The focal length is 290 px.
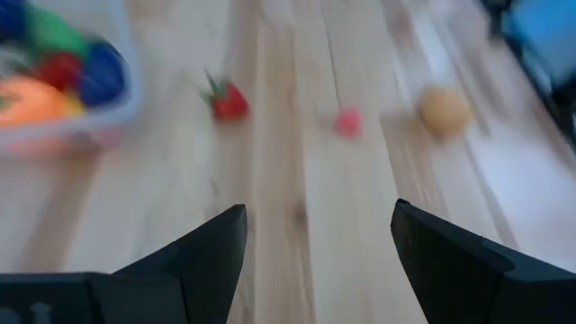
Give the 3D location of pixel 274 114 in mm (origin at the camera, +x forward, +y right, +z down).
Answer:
(298, -16, -51)

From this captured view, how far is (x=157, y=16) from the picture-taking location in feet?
1.127

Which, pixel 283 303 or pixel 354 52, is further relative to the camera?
pixel 354 52

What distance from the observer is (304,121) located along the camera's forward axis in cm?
30.0

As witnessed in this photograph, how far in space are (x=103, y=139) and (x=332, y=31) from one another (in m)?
0.298

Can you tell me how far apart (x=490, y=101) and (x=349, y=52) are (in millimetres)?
187

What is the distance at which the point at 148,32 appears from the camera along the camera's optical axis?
1.078ft

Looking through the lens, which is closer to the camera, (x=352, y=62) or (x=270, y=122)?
(x=270, y=122)

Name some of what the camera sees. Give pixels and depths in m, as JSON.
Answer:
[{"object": "tupperware", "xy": [54, 81], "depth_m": 0.221}]

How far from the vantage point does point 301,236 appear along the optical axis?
0.786 feet

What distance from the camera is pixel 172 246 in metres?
0.072

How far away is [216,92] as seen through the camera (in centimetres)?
26.8

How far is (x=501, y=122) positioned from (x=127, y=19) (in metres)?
0.457

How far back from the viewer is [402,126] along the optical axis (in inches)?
12.51

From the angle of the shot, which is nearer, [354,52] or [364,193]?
[364,193]

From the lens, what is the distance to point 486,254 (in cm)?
6.5

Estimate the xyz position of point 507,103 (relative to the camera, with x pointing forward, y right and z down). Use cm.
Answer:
(36.6, 27.4, -7.7)

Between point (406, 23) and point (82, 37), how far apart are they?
398 millimetres
